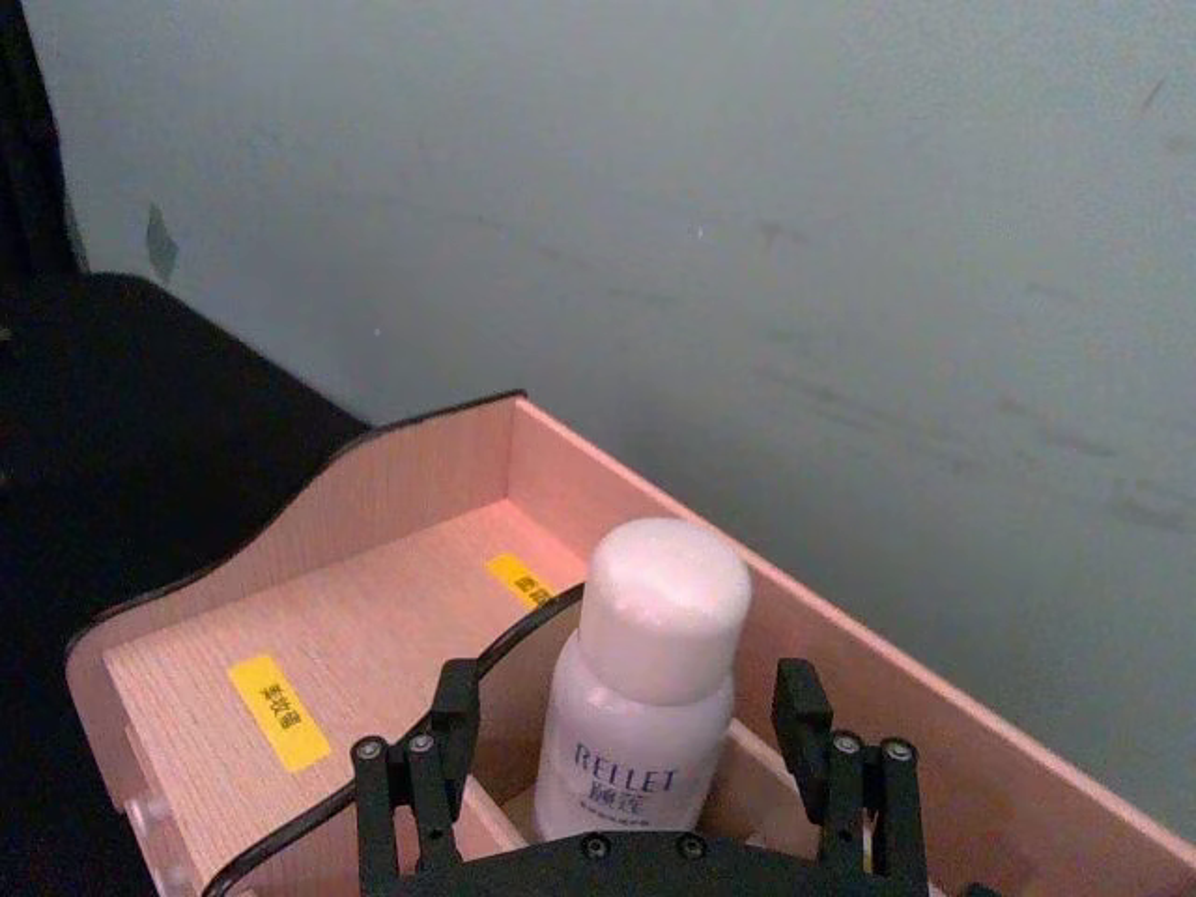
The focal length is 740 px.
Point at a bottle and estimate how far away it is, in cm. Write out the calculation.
Pixel: (641, 696)
Endpoints: (555, 670), (730, 698)
Apparent size = √((730 - 555)² + (698 - 670)²) = 177 px
Real size ≈ 4.0 cm
Distance = focal length × real size / apparent size = 740 × 4.0 / 177 = 16.7 cm
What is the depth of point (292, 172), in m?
0.515
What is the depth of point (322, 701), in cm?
24.2
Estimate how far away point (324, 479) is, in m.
0.278
